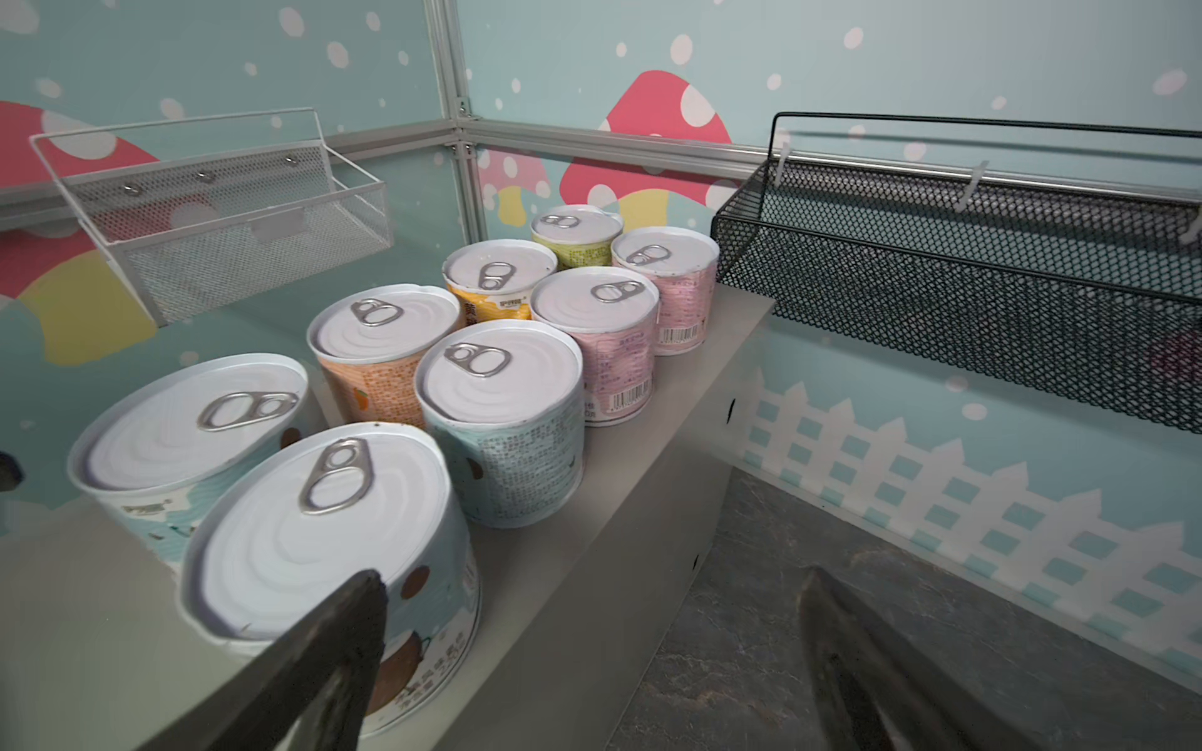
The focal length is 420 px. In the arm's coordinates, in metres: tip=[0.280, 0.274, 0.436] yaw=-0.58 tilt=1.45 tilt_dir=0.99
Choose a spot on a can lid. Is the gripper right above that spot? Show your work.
Can lid: at (382, 324)
Spot straight below the gripper: (586, 634)
Offset right in the image: about -0.109 m
Offset up in the image: about 0.145 m
Image right, in the arm's axes = (cos(yaw), sin(yaw)) = (cos(-0.58), sin(-0.58)) = (0.836, -0.548)
Image up, in the arm's axes = (-sin(yaw), cos(yaw)) = (0.548, 0.836)
Move = offset right * image right + offset up * image up = -0.109 * (0.836, -0.548) + 0.145 * (0.548, 0.836) = (-0.012, 0.181) m
Goal = tip + move = (0.280, 0.274) + (-0.012, 0.181) = (0.268, 0.455) m
Distance to move = sqrt((-0.012)^2 + 0.181^2) = 0.181 m
Lined up (within 0.02 m)? 0.181 >= 0.02, so no
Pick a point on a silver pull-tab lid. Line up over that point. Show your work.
Silver pull-tab lid: at (269, 405)
Spot straight below the gripper: (586, 634)
Offset right in the image: about -0.131 m
Offset up in the image: about 0.084 m
Image right, in the arm's axes = (cos(yaw), sin(yaw)) = (cos(-0.58), sin(-0.58)) = (0.836, -0.548)
Image up, in the arm's axes = (-sin(yaw), cos(yaw)) = (0.548, 0.836)
Move = offset right * image right + offset up * image up = -0.131 * (0.836, -0.548) + 0.084 * (0.548, 0.836) = (-0.063, 0.142) m
Goal = tip + move = (0.280, 0.274) + (-0.063, 0.142) = (0.217, 0.416) m
Distance to move = sqrt((-0.063)^2 + 0.142^2) = 0.155 m
Already lined up (within 0.02 m)? 0.155 >= 0.02, so no
